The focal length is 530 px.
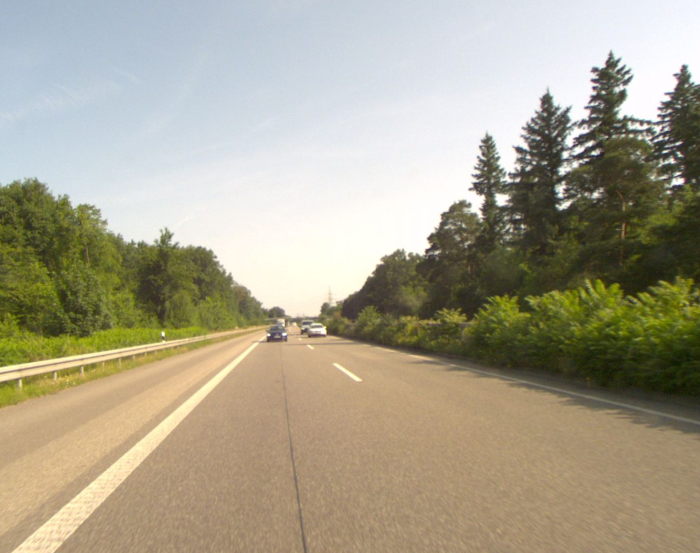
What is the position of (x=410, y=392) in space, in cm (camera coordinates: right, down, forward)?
(124, 265, 1203)

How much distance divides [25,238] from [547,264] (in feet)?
192

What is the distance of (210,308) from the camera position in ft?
233

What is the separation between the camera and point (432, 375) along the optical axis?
15.4m

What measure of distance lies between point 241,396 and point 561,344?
26.1 feet

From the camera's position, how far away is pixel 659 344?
10791 millimetres

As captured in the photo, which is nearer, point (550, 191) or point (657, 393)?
point (657, 393)

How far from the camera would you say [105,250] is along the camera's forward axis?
208 feet

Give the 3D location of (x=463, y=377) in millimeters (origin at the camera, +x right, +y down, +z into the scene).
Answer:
(2905, 2788, 14663)

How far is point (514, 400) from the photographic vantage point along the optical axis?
35.4 feet

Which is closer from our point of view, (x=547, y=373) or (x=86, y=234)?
(x=547, y=373)

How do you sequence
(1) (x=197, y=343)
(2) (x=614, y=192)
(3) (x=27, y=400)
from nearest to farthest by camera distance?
(3) (x=27, y=400) → (1) (x=197, y=343) → (2) (x=614, y=192)

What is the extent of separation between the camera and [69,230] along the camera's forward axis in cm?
6167

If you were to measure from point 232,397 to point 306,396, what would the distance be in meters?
1.75

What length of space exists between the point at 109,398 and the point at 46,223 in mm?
56557

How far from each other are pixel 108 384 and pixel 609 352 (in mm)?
12805

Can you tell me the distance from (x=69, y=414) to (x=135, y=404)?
56.4 inches

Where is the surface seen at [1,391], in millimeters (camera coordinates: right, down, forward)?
(-8068, 2617, 10933)

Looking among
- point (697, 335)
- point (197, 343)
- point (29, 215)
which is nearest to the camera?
point (697, 335)

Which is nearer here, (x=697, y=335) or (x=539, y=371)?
(x=697, y=335)

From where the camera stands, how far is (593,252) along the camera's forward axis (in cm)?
5341

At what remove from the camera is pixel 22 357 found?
14.2 metres

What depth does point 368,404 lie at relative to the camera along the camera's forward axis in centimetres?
1036
